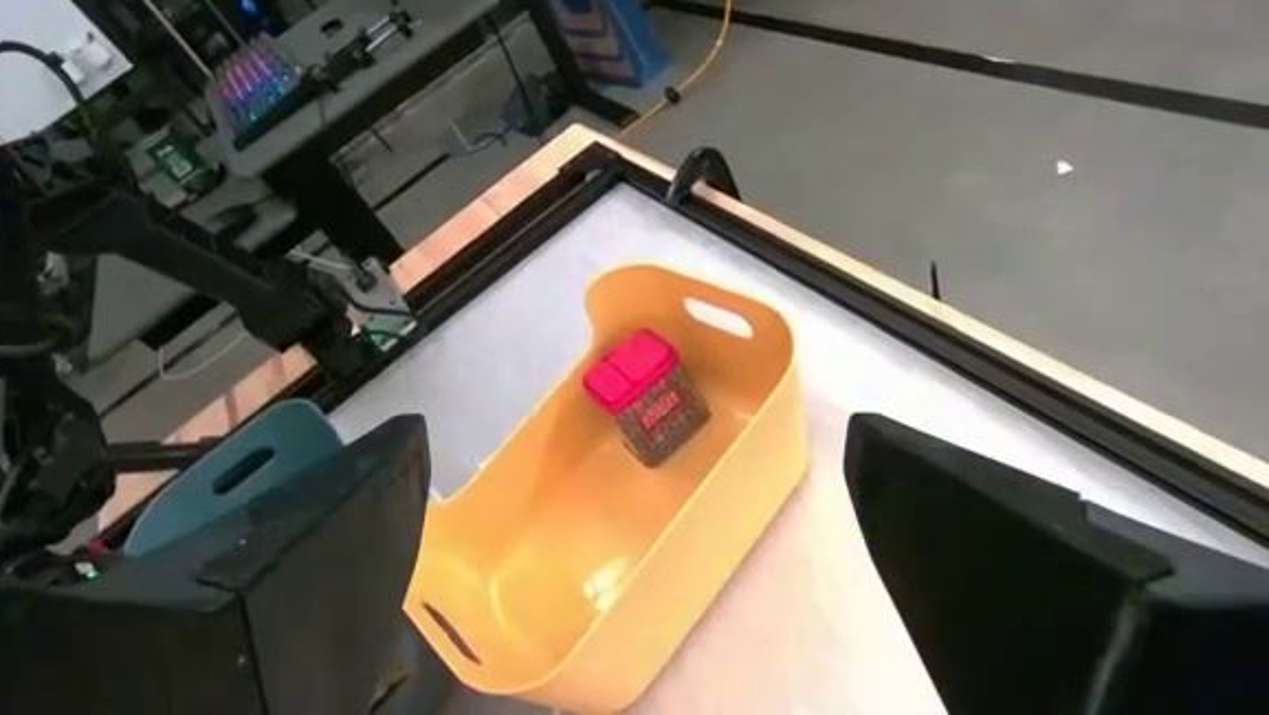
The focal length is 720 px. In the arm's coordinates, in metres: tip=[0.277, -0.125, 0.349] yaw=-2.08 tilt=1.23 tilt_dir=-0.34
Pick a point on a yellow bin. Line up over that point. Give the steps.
Yellow bin: at (742, 476)
Going straight down, the gripper lands: below the image
Offset right in the image ≈ -0.031 m
Offset up in the image ≈ 0.174 m
Image right, in the arm's axes = (cos(yaw), sin(yaw)) = (cos(-2.08), sin(-2.08)) = (-0.487, -0.873)
Image up, in the arm's axes = (-sin(yaw), cos(yaw)) = (0.873, -0.487)
Move = offset right × image right + offset up × image up = -0.031 × (-0.487, -0.873) + 0.174 × (0.873, -0.487) = (0.167, -0.058) m
New position = tip + move = (0.277, -0.125) + (0.167, -0.058) = (0.444, -0.183) m
Distance to move = √(0.167² + (-0.058)²) = 0.177 m
Already lined up (within 0.02 m)? 0.177 ≥ 0.02, so no
